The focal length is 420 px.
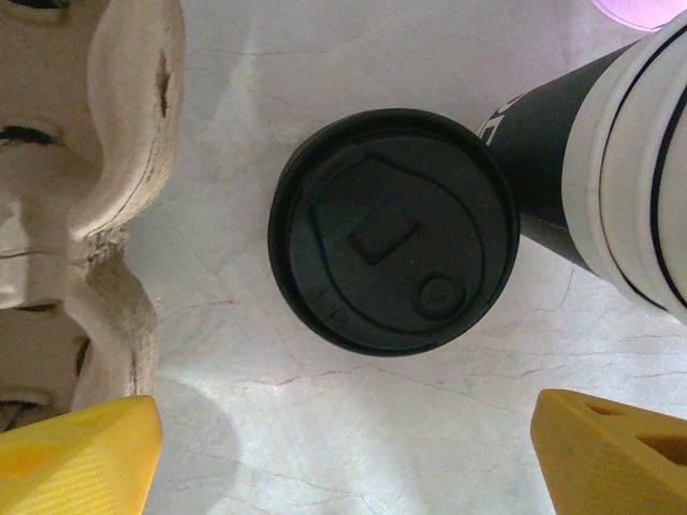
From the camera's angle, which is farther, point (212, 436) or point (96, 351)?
point (212, 436)

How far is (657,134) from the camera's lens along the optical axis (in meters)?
0.089

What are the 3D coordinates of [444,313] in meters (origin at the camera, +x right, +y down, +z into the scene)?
(0.036, 0.019, 0.144)

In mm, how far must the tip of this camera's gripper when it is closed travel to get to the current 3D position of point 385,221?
66

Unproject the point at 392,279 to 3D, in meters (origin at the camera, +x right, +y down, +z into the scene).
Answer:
(0.018, 0.007, 0.141)

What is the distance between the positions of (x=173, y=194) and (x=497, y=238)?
0.478 ft

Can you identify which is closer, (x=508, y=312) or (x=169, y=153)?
(x=169, y=153)

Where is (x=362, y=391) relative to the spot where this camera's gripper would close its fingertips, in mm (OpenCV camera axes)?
(12, 39, 143)

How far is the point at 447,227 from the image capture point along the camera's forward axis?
13.8 cm

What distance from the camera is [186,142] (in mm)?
195

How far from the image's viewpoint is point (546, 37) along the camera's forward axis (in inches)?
7.98

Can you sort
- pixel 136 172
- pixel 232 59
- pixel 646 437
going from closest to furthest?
pixel 646 437 < pixel 136 172 < pixel 232 59

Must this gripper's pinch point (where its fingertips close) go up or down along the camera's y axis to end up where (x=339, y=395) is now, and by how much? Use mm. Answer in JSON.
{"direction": "down", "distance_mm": 41}

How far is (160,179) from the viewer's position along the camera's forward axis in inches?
5.48

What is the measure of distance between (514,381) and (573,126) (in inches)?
6.82

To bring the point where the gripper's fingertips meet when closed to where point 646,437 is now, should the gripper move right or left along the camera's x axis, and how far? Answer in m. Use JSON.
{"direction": "right", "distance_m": 0.050}

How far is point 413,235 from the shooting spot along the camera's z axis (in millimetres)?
138

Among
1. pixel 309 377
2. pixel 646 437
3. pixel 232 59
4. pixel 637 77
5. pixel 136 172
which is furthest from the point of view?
pixel 309 377

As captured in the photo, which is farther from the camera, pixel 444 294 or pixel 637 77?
pixel 444 294

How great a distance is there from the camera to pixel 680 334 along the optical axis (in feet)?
0.830

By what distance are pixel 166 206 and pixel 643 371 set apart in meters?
0.290

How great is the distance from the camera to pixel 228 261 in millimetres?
210

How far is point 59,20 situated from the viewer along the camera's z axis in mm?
146

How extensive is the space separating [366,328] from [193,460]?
155 millimetres

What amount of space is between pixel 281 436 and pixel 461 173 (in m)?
0.178

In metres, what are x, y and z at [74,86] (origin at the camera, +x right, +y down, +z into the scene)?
(-0.096, -0.063, 0.153)

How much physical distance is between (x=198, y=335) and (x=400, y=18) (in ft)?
0.599
